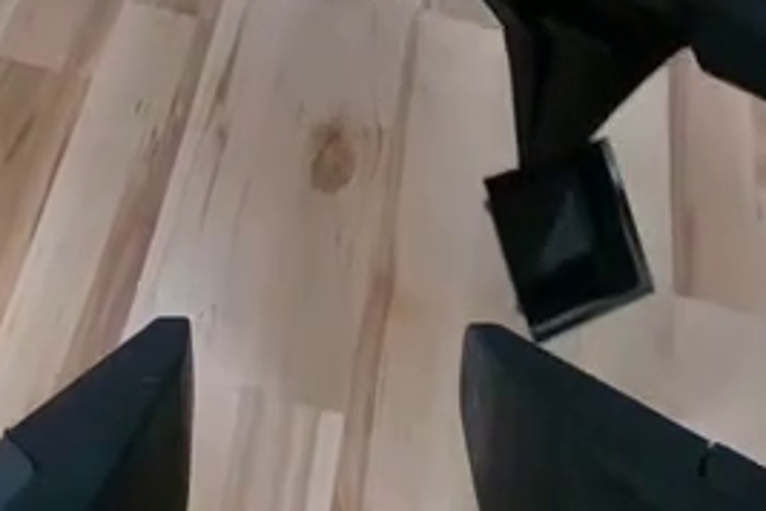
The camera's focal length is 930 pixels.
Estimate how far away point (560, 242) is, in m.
0.34
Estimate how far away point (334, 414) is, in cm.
34.7
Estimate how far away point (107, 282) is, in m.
0.36
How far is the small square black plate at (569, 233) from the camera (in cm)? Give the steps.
Real span ≈ 5.8 cm
Edge pixels: (545, 167), (594, 317)
Span in the image = √((594 - 545)² + (317 - 167)²) = 158 px
Depth = focal length × real span / span in the image = 930 × 5.8 / 158 = 34.1 cm
